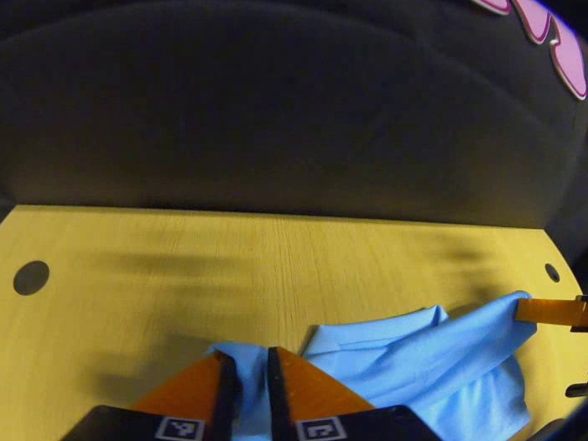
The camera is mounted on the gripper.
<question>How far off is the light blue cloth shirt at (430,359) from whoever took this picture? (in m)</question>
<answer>It's about 0.194 meters away.</answer>
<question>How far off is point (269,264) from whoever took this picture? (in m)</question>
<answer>It's about 0.265 meters away.</answer>
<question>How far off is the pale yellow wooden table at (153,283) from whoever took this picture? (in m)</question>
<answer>It's about 0.223 meters away.</answer>
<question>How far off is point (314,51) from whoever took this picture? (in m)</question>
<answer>It's about 0.137 meters away.</answer>
